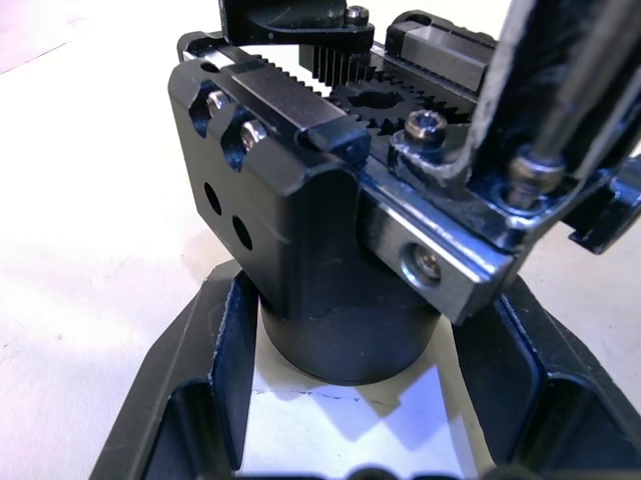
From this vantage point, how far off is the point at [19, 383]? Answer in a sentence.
In this image, the depth of the point at [19, 383] is roughly 9 centimetres.
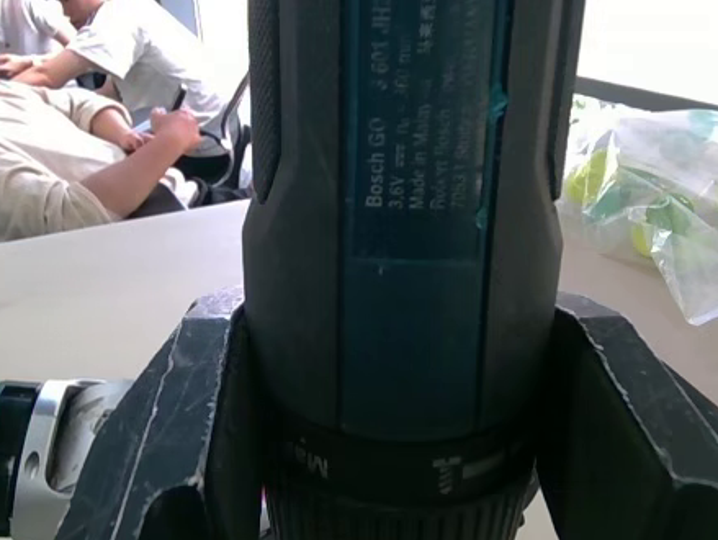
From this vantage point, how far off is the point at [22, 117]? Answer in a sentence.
In this image, the depth of the point at [22, 117] is roughly 98 centimetres.
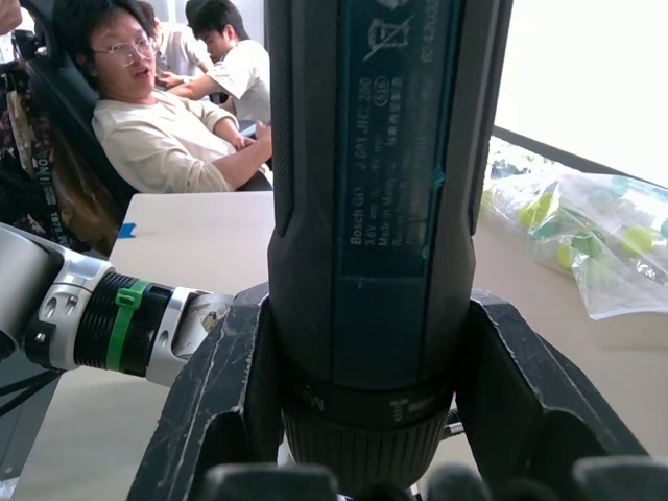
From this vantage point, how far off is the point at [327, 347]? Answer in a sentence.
In this image, the depth of the point at [327, 347] is roughly 7 centimetres.
